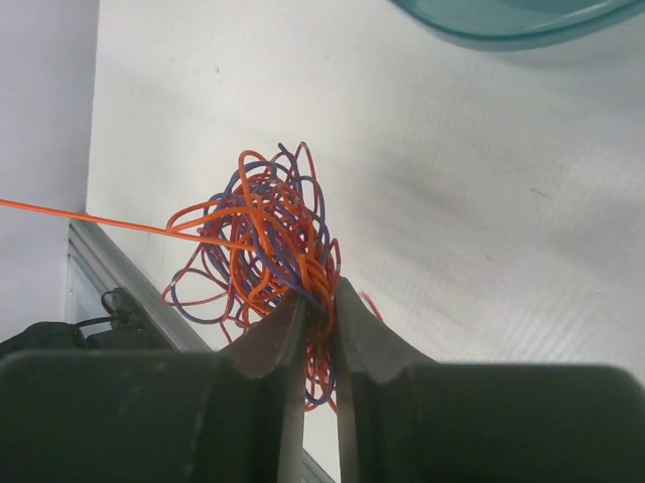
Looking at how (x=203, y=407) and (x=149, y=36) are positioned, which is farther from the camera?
(x=149, y=36)

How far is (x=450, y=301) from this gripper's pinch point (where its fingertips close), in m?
0.118

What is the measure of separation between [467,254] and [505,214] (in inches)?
1.21

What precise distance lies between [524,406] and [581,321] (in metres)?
0.199

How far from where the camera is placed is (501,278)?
21.6 centimetres

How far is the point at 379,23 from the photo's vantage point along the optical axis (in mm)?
249

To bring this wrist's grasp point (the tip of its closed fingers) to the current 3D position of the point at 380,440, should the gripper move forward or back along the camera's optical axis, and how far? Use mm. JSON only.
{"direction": "back", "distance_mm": 92}

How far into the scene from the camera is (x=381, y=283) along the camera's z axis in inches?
10.53

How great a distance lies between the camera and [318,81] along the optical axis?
0.286m

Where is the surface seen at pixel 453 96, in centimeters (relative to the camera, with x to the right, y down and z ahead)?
(7.4, -8.6, 22.4)

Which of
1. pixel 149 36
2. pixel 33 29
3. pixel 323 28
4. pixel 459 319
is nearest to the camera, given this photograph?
pixel 459 319

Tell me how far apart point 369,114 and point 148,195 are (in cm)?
32.3

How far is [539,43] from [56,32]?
634mm

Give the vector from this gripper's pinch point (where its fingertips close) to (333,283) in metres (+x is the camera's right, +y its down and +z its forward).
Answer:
(0.005, -0.005, -0.014)

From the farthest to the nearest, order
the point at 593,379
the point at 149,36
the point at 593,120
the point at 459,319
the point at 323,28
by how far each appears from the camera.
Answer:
the point at 149,36 > the point at 323,28 > the point at 459,319 > the point at 593,120 > the point at 593,379

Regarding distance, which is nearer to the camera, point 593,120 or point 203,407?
point 203,407

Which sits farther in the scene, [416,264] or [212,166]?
[212,166]

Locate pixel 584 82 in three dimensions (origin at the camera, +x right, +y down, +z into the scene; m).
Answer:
(0.123, -0.078, 0.184)

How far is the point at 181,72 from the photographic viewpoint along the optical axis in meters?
0.401

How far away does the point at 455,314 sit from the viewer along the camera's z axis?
23.6 centimetres

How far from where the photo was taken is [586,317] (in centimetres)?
19.2

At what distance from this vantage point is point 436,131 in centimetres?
23.2

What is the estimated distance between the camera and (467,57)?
0.217 metres

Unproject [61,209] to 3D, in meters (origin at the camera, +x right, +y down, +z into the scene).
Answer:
(-0.441, -0.062, 0.657)

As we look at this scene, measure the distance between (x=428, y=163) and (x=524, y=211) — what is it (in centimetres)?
6.2

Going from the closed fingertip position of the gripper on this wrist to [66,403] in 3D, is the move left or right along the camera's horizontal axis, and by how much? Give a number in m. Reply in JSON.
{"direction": "left", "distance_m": 0.019}

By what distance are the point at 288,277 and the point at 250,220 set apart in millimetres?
28
